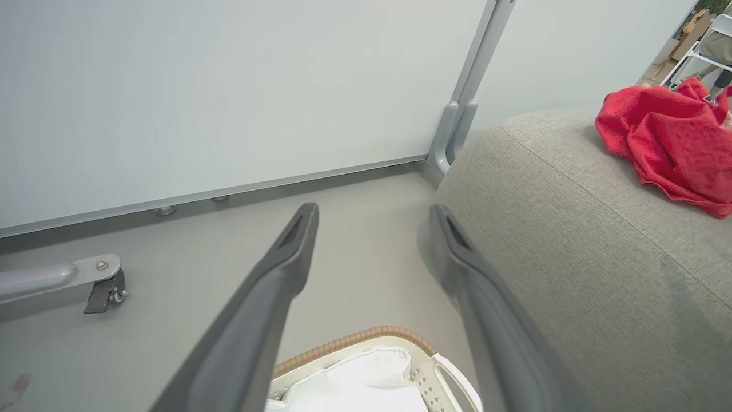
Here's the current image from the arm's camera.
How much more remote from the camera is the surface at 66,278 than the surface at 628,189?
[A] 6 inches [B] 10 inches [C] 2 inches [D] 3 inches
[C]

When you look at this photo, can you tell me which of the two, the surface at 165,238 or the surface at 366,388, is positioned farther away from the camera that took it?
[A] the surface at 165,238 [B] the surface at 366,388
[A]

Quick check: how far is the surface at 165,238 from the surface at 108,150?
[A] 11 inches [B] 6 inches [C] 4 inches [D] 8 inches
[D]

the depth at the surface at 222,102?
[A] 32 inches [B] 10 inches [C] 18 inches
[C]

depth check: the surface at 502,353 vs the surface at 108,150, which is farther
[A] the surface at 108,150 [B] the surface at 502,353
[A]

If you measured straight from the surface at 628,189 to the surface at 66,278 with a ruler, what would you get?
[A] 30 inches [B] 18 inches
[A]

The surface at 366,388 and the surface at 502,353: distance?
[A] 27 inches [B] 8 inches [C] 49 inches [D] 15 inches
[D]

